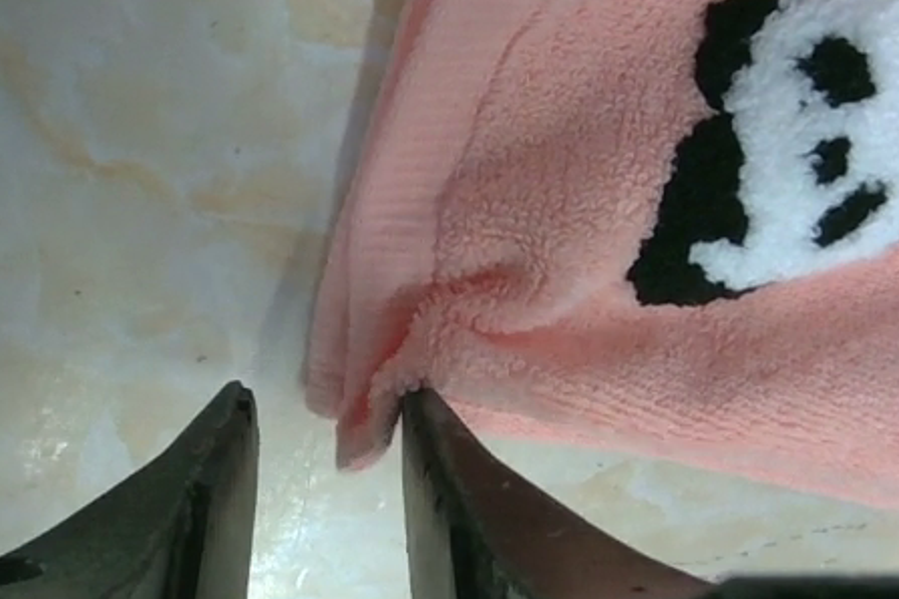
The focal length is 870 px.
Q1. Measured only along the gripper's pointing direction, how far away from the fingertips is the pink towel seen at (749, 240) in m?
A1. 0.013 m

Q2. Side of the panda seen at (849, 53) with respect to the end effector: left or right?
A) left B) right
A2. B)

Q3. Along the gripper's axis, how far is the panda seen at (849, 53) ahead of the jaws?
A) 0.053 m B) 0.025 m C) 0.012 m D) 0.114 m
A3. B)

Q4. need to line the fingers up with the pink towel seen at (749, 240), which way, left or right?
A) right B) left
A4. A)

